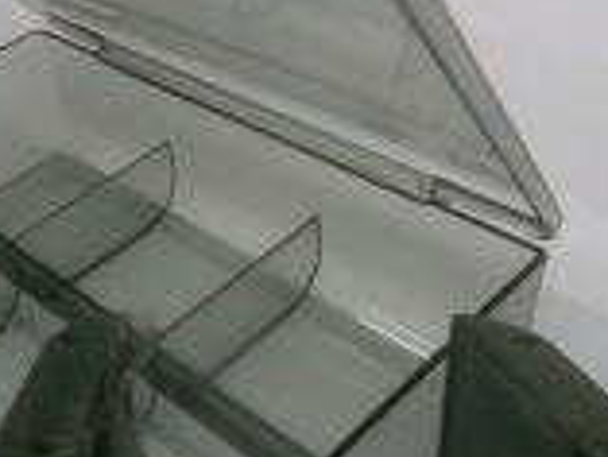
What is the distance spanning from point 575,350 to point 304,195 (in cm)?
7.8

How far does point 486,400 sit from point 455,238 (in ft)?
0.35

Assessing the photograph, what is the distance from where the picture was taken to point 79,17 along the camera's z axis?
0.26m

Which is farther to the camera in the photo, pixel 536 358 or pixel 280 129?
pixel 280 129

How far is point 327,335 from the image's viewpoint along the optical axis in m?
0.22

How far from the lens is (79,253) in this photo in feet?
0.79

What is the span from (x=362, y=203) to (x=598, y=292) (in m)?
0.07

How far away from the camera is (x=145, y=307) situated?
0.756 ft

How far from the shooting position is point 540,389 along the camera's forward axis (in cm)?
8.1

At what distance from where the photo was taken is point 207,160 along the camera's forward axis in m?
0.25

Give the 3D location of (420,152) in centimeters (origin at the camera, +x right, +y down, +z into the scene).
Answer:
(2.5, -1.6, 19.6)

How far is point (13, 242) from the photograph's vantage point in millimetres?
220

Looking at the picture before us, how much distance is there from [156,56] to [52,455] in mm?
188

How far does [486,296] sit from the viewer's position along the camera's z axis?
0.642ft

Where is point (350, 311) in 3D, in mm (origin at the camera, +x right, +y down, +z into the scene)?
(12, 23, 226)

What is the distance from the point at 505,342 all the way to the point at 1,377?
0.524ft

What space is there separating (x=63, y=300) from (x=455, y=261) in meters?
0.10

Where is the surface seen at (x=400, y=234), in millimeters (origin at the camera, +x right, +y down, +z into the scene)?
(22, 2, 207)

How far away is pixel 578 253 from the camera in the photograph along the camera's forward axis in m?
0.24
